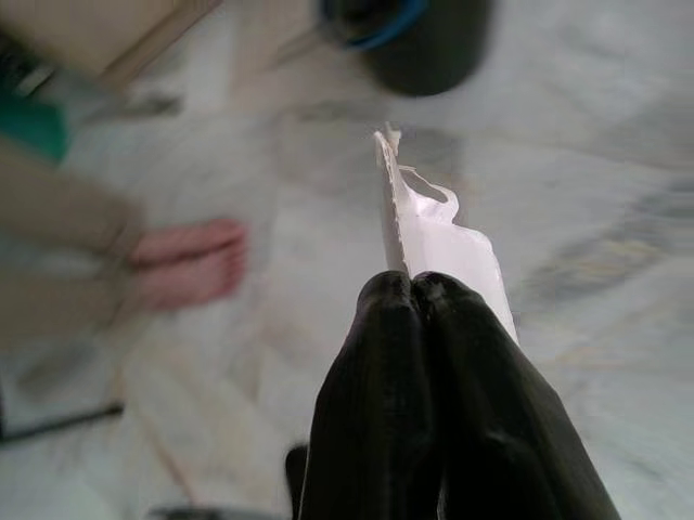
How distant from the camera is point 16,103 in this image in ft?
3.10

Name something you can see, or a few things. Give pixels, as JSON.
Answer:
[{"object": "black bin", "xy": [416, 38]}, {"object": "pale marble floor", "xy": [608, 141]}]

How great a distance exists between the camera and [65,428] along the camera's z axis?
2.487 feet

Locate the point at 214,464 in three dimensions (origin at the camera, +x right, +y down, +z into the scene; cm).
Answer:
(-23.1, 36.0, 76.8)

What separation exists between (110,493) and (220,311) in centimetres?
39.4

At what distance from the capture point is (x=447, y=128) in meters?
0.78

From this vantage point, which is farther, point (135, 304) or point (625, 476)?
point (135, 304)

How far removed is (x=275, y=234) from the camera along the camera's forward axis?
0.81 metres

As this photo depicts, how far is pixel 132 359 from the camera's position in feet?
2.77

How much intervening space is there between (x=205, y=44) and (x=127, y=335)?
0.61 m

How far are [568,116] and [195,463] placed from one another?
89.1cm

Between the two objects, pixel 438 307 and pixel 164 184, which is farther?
pixel 164 184

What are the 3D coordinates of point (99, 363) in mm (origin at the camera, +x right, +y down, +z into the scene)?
(-486, 206, 863)

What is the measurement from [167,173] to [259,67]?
0.922ft

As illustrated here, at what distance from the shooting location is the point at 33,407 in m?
0.89

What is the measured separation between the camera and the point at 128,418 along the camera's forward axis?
2.708ft

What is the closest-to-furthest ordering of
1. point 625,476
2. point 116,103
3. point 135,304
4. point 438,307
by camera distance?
point 438,307
point 625,476
point 135,304
point 116,103

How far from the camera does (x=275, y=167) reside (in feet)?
2.71
